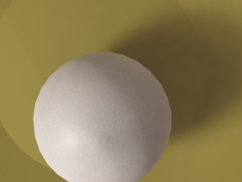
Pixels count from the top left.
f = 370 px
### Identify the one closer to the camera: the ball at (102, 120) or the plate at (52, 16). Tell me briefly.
That's the ball.

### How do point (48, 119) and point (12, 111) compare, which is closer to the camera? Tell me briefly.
Point (48, 119), I think.

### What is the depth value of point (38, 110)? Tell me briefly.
Depth: 183 mm.

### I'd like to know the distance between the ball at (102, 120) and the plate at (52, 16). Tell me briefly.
Around 93 mm, point to point.

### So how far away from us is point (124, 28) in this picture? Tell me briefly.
The depth is 231 mm.

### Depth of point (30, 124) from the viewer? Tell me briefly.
Approximately 238 mm.

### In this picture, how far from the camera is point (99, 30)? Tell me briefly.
Approximately 231 mm.

